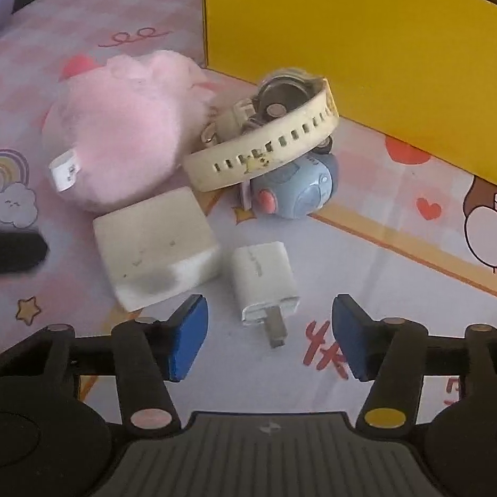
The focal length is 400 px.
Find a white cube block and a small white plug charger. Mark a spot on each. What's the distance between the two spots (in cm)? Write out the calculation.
White cube block: pixel (159, 247), depth ~ 17.3 cm
Small white plug charger: pixel (264, 280), depth ~ 16.9 cm
Offset across the image ~ 4.9 cm
Depth offset = 17.3 - 16.9 = 0.4 cm
Distance = sqrt(offset across the image**2 + depth offset**2) = sqrt(4.9**2 + 0.4**2) = 4.9 cm
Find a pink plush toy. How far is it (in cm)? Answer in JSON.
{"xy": [120, 127], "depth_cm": 16.5}
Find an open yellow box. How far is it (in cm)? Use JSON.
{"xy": [377, 52], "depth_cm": 22.0}
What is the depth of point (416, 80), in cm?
22.1
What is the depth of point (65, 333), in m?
0.085
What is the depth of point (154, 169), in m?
0.186
